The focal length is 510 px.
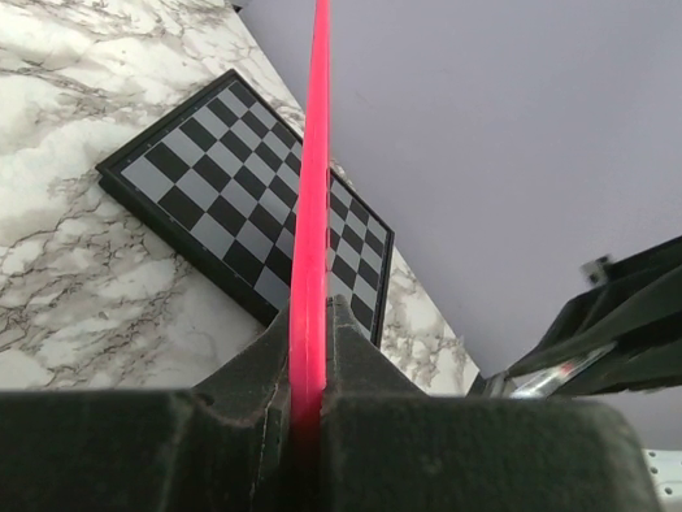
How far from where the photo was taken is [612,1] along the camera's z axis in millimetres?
629

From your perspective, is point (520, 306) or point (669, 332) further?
point (520, 306)

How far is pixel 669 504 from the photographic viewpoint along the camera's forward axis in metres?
0.43

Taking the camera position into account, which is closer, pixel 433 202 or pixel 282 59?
pixel 433 202

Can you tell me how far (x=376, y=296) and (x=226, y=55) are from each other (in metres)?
0.40

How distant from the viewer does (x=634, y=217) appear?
0.67m

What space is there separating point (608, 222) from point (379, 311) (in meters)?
0.35

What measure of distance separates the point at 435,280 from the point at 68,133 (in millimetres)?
561

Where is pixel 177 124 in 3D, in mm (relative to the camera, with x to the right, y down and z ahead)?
(-160, -129, 492)

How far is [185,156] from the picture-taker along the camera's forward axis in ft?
1.55

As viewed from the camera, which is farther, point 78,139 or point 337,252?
point 337,252

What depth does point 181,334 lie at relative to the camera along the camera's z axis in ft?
1.27

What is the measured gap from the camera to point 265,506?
0.06 m

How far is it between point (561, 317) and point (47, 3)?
1.734ft

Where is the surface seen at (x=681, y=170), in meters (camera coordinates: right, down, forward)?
(0.430, -0.108, 0.634)

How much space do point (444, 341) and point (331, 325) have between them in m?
0.63

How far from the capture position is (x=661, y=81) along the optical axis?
0.62m

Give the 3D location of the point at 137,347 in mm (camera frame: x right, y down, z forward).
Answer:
(-141, 63, 353)

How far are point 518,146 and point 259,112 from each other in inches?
14.33

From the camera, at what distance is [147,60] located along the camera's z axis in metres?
0.55

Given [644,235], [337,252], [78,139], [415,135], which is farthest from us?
[415,135]

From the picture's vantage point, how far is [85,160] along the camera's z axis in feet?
1.34

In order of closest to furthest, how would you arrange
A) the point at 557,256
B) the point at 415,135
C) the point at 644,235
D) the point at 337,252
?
1. the point at 337,252
2. the point at 644,235
3. the point at 557,256
4. the point at 415,135
